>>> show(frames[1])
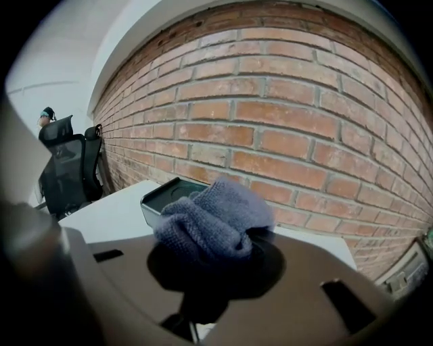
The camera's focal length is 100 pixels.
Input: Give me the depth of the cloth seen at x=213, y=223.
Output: 6.6 centimetres
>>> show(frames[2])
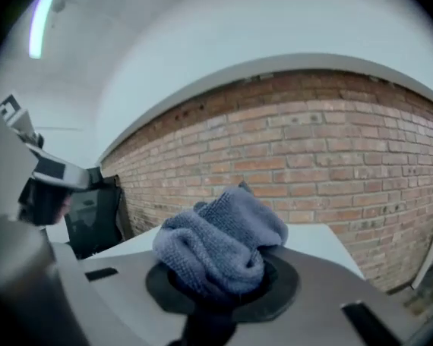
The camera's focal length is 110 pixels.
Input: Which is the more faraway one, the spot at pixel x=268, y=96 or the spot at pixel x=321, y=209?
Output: the spot at pixel x=268, y=96
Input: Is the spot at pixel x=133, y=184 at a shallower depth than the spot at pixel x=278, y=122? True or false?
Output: false
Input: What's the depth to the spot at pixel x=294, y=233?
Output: 35.5 centimetres
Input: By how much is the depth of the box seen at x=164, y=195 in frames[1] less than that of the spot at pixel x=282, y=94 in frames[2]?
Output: 19.2 centimetres
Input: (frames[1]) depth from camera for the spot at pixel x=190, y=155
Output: 29.4 centimetres
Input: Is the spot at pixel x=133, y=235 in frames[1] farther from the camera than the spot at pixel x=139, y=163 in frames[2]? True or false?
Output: false
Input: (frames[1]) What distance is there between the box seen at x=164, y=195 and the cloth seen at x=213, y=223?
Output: 20.1 centimetres
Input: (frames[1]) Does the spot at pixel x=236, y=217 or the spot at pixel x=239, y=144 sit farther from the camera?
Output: the spot at pixel x=239, y=144
